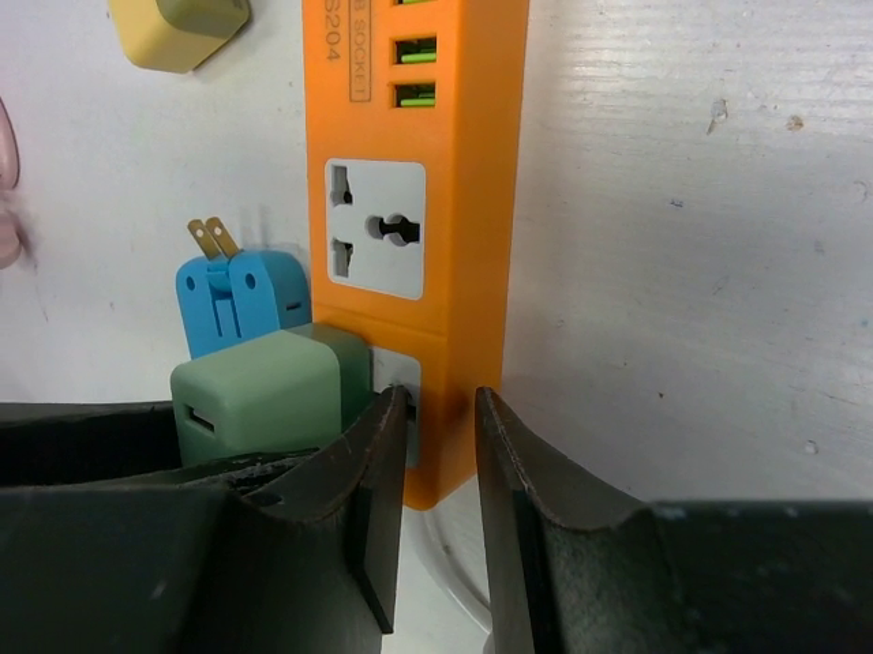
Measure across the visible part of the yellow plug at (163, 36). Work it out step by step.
Real size ≈ 4.0 cm
Edges: (119, 36), (232, 36)
Size in pixels = 232 − 119 = 113 px
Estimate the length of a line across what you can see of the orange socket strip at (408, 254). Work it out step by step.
Real size ≈ 5.5 cm
Edges: (311, 254), (509, 254)
Size in pixels = 509 − 311 = 198 px
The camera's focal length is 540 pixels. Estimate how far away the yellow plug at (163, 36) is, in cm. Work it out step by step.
Distance from the camera = focal length × real size ÷ size in pixels = 540 × 4.0 ÷ 113 = 19.1 cm
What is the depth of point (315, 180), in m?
0.14
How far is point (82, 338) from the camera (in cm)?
32.8
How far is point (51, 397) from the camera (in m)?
0.38
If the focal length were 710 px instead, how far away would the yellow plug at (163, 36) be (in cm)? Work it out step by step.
Distance from the camera = focal length × real size ÷ size in pixels = 710 × 4.0 ÷ 113 = 25.1 cm
